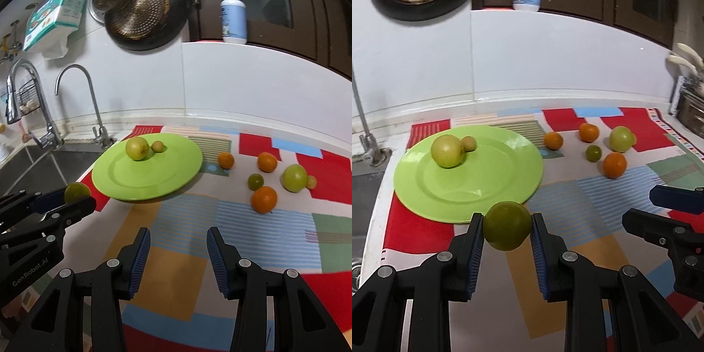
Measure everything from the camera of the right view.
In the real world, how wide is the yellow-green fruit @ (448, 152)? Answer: About 4.8 centimetres.
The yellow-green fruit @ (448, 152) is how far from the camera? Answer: About 27.8 centimetres.
